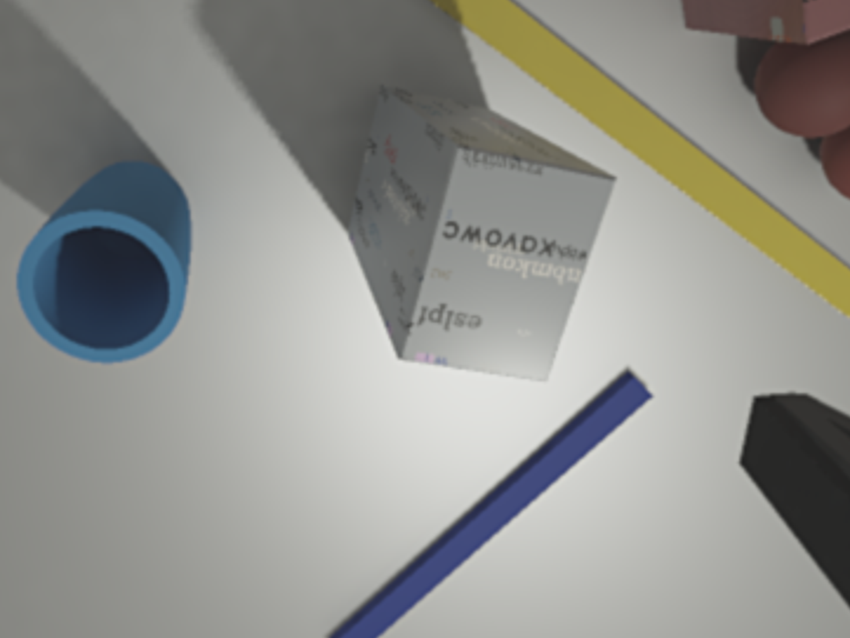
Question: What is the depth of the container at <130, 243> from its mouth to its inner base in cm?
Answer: 7.4

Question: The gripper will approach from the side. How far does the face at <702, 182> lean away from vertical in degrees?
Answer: 89

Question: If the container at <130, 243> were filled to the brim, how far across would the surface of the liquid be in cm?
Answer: 3.7

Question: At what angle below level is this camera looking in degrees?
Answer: 64

